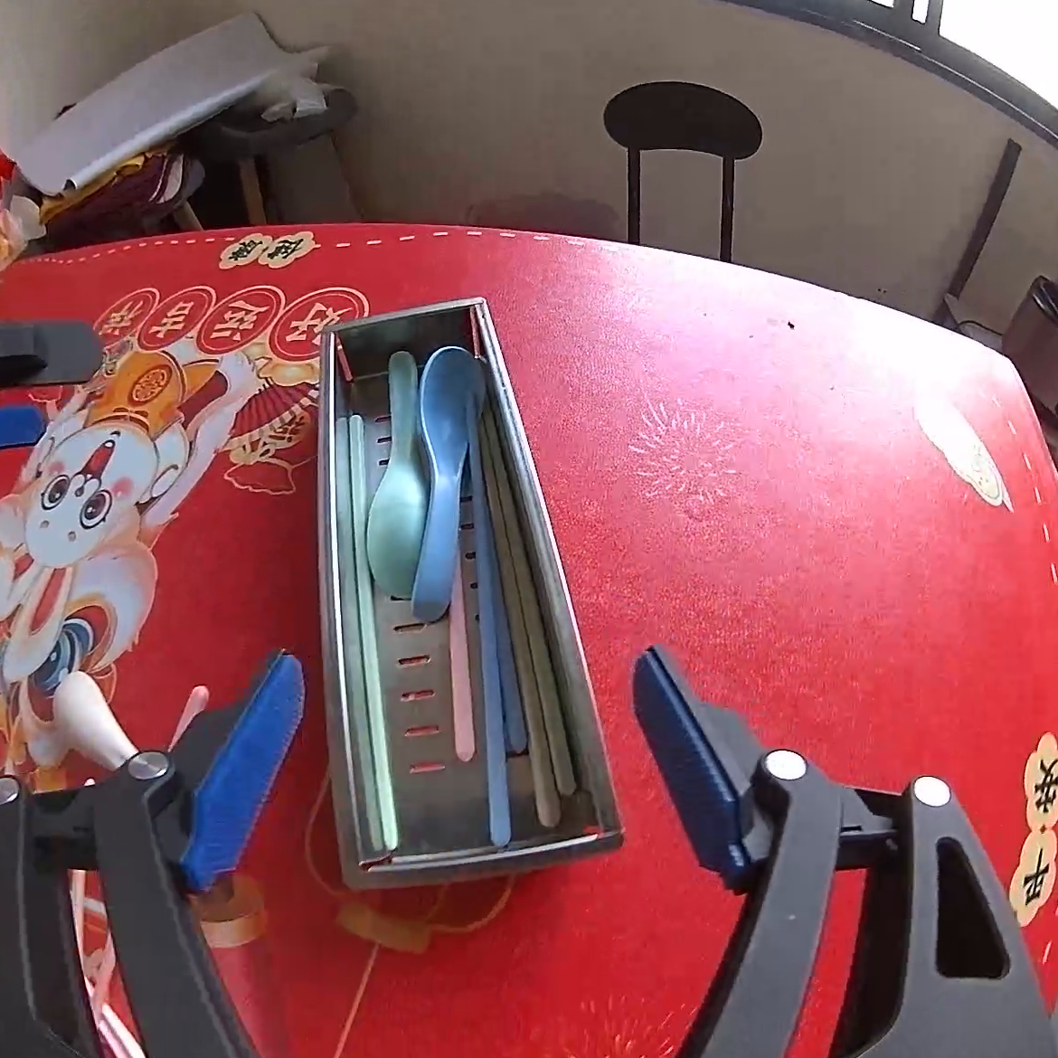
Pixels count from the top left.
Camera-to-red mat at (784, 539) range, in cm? About 25.7 cm
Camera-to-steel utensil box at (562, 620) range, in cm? About 20.6 cm
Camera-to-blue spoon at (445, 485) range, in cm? About 26.5 cm
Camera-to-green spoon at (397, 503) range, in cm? About 26.5 cm
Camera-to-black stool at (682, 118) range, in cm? About 62.6 cm
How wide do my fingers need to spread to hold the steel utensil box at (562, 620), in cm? About 9.7 cm
